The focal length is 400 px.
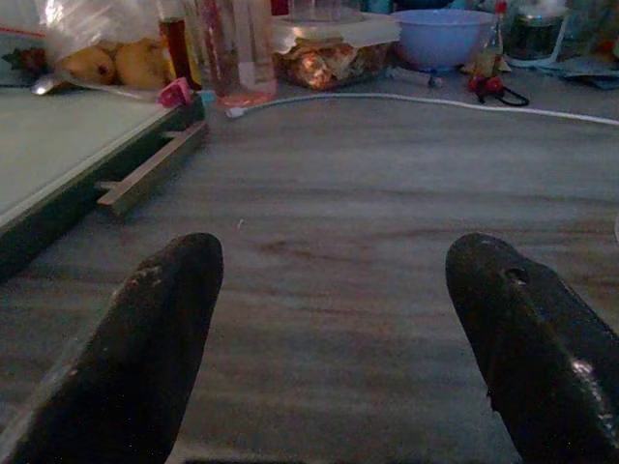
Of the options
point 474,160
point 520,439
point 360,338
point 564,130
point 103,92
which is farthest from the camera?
point 103,92

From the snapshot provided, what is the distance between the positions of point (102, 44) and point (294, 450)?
413mm

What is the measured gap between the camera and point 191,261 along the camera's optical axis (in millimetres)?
82

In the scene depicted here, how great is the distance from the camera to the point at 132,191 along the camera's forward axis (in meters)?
0.247

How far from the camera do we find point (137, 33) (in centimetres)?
38.8

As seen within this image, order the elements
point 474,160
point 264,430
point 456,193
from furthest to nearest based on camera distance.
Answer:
point 474,160 → point 456,193 → point 264,430

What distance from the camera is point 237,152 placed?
31.4cm

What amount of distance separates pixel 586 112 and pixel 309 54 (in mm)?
278

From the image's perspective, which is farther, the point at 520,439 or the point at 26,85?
the point at 26,85

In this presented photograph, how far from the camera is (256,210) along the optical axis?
24.4 centimetres

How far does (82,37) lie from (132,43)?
4.5 centimetres

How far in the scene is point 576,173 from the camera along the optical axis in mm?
272

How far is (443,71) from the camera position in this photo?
0.489 m

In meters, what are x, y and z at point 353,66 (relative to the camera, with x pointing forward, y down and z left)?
(0.439, -0.182, -0.049)

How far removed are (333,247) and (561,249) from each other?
0.390 ft

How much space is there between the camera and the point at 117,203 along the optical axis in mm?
235

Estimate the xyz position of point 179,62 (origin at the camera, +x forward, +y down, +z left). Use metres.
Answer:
(0.400, -0.169, 0.131)

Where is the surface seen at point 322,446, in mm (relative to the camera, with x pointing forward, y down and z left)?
(129, 71, -4)

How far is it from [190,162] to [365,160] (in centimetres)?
13.2

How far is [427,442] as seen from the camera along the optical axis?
0.421 ft

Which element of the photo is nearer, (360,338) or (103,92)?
(360,338)

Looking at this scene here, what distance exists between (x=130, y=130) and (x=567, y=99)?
0.417 m

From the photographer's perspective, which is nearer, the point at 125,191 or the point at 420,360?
the point at 420,360
